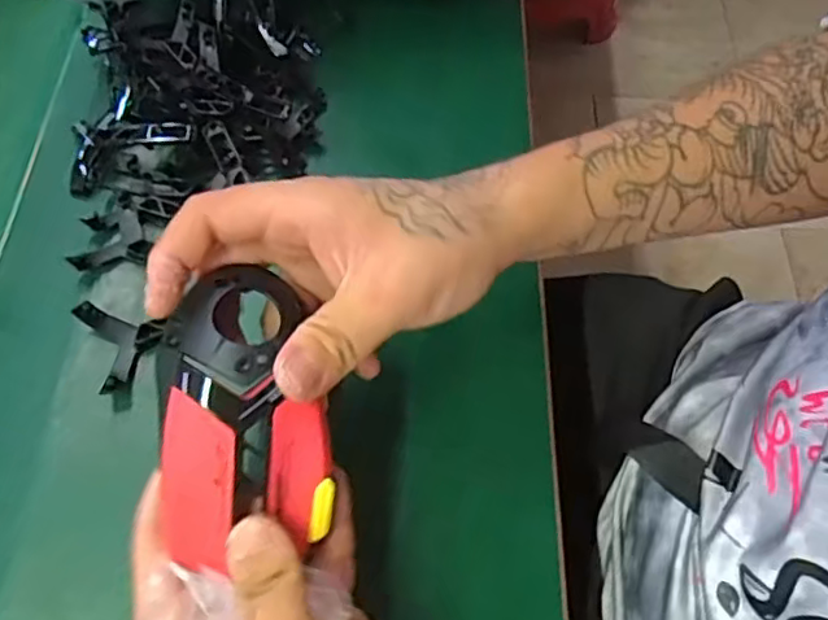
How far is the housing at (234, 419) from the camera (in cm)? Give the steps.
Edge pixels: (218, 268), (226, 575)
True size ≈ 12.1 cm
Size in the image = √((226 − 218)² + (575 − 268)²) = 307 px
Focal length ≈ 740 px
Distance from the camera = focal length × true size / size in the image = 740 × 12.1 / 307 = 29.2 cm
